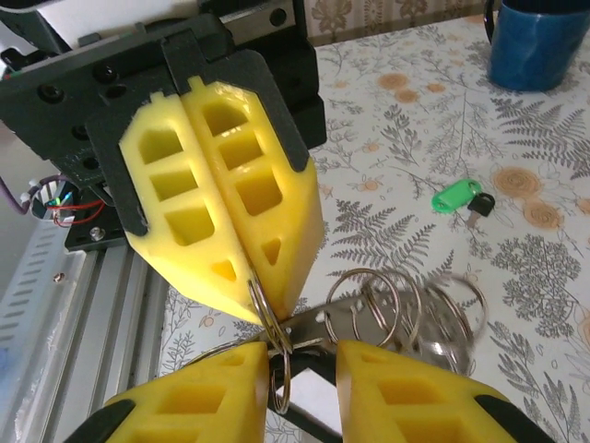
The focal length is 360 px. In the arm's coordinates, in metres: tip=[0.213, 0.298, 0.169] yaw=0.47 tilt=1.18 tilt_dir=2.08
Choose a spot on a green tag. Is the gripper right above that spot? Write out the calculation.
Green tag: pixel (457, 196)
Spot straight below the gripper: (303, 363)
Offset right in the picture ≈ 0.127 m
Offset up in the picture ≈ 0.191 m
Picture right, in the arm's axes = (cos(yaw), sin(yaw)) = (cos(0.47), sin(0.47)) = (0.892, 0.453)
Picture up, in the arm's axes = (-sin(yaw), cos(yaw)) = (-0.453, 0.892)
Move = offset right × picture right + offset up × picture up = 0.127 × (0.892, 0.453) + 0.191 × (-0.453, 0.892) = (0.027, 0.228) m
Goal = tip + move = (0.213, 0.298) + (0.027, 0.228) = (0.240, 0.526) m
Length of the move = √(0.027² + 0.228²) = 0.230 m
Lined up (within 0.02 m)? 0.230 ≥ 0.02, so no
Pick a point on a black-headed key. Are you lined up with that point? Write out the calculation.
Black-headed key: pixel (482, 205)
Spot straight below the gripper: (303, 363)
Offset right in the picture ≈ 0.144 m
Offset up in the picture ≈ 0.178 m
Picture right, in the arm's axes = (cos(yaw), sin(yaw)) = (cos(0.47), sin(0.47)) = (0.892, 0.453)
Picture up, in the arm's axes = (-sin(yaw), cos(yaw)) = (-0.453, 0.892)
Move = offset right × picture right + offset up × picture up = 0.144 × (0.892, 0.453) + 0.178 × (-0.453, 0.892) = (0.048, 0.224) m
Goal = tip + move = (0.213, 0.298) + (0.048, 0.224) = (0.261, 0.522) m
Length of the move = √(0.048² + 0.224²) = 0.229 m
Lined up (within 0.02 m)? 0.229 ≥ 0.02, so no
